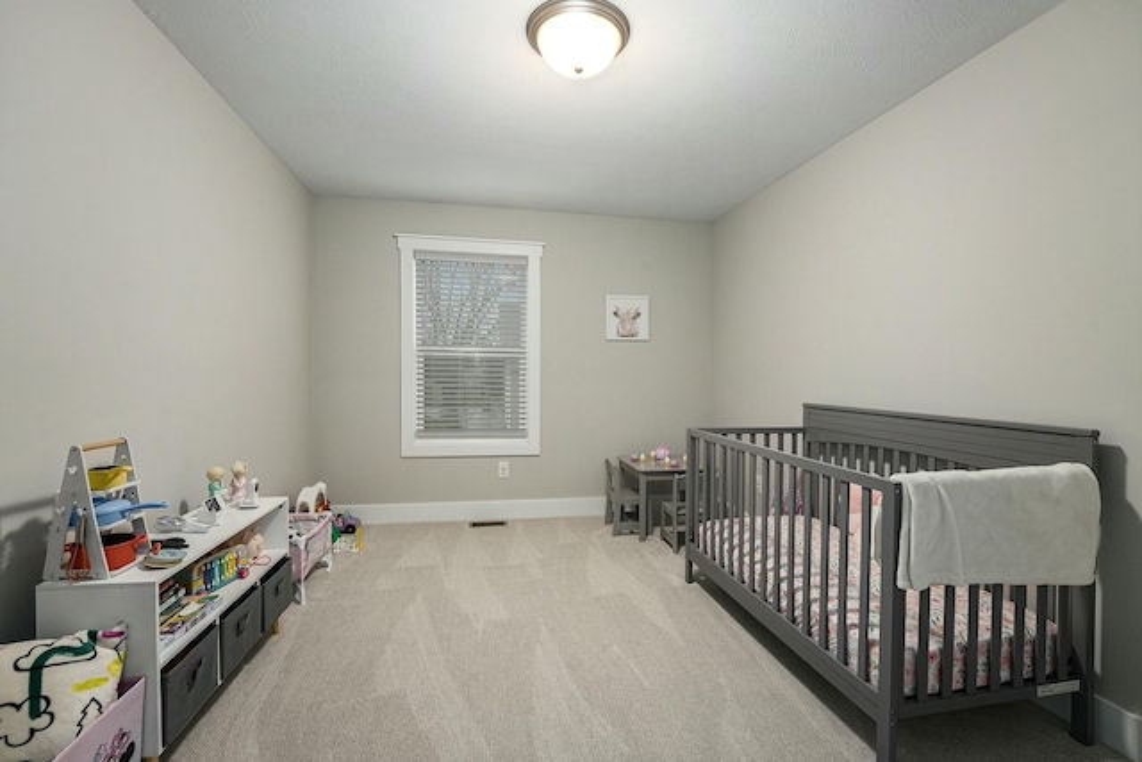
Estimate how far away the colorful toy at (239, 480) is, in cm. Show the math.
Opposite edges: (241, 461), (235, 505)
Real span ≈ 19.3 cm
Span in the image = √((241 − 235)² + (505 − 461)²) = 44 px
Focal length ≈ 510 px
Distance = focal length × real span ÷ span in the image = 510 × 19.3 ÷ 44 = 223.7 cm
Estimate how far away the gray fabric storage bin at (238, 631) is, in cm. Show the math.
Opposite edges: (256, 584), (222, 679)
Real span ≈ 36.0 cm
Span in the image = √((256 − 222)² + (679 − 584)²) = 101 px
Distance = focal length × real span ÷ span in the image = 510 × 36.0 ÷ 101 = 181.8 cm
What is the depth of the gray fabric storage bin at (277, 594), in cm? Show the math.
Opposite edges: (287, 557), (265, 631)
Real span ≈ 32.4 cm
Span in the image = √((287 − 265)² + (631 − 557)²) = 77 px
Distance = focal length × real span ÷ span in the image = 510 × 32.4 ÷ 77 = 214.6 cm
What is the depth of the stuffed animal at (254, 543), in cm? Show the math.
Opposite edges: (251, 528), (257, 560)
Real span ≈ 14.0 cm
Span in the image = √((257 − 251)² + (560 − 528)²) = 33 px
Distance = focal length × real span ÷ span in the image = 510 × 14.0 ÷ 33 = 216.4 cm
